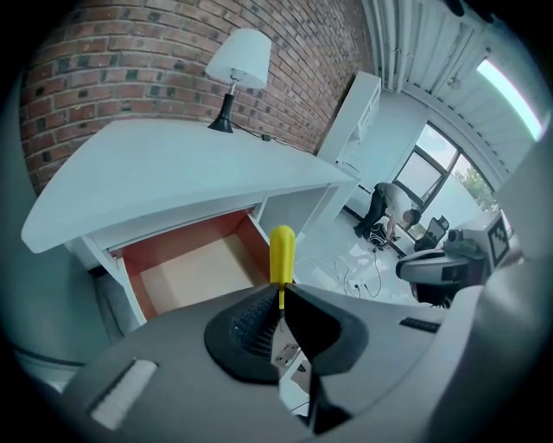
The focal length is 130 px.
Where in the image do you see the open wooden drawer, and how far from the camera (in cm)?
(194, 271), 27.1 cm

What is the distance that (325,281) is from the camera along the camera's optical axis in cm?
101.7

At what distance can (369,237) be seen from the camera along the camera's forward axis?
1955mm

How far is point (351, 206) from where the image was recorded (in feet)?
8.337

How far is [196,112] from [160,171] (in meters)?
0.602

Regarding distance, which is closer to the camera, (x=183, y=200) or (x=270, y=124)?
(x=183, y=200)

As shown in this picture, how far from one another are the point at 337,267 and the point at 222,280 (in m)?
1.207

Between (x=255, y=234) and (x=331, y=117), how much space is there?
1.685 metres

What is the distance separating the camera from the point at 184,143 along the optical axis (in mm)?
193

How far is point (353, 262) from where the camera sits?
4.472 feet

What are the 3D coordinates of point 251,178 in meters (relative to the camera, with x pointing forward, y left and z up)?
(0.171, 0.037, 0.057)

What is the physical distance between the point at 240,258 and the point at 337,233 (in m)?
1.659

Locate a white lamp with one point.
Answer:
[235, 73]

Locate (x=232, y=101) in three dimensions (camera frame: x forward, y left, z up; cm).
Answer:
(35.8, 16.5, 42.7)

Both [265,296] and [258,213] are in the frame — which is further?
[258,213]

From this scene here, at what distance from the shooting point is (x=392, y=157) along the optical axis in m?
1.773

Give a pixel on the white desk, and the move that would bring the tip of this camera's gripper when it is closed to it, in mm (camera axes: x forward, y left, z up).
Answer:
(165,177), offset (-8, 119, 96)

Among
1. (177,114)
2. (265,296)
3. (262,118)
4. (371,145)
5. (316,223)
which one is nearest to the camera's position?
(265,296)

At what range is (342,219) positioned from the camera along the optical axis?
2.178 m

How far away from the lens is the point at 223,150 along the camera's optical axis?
23.2 centimetres
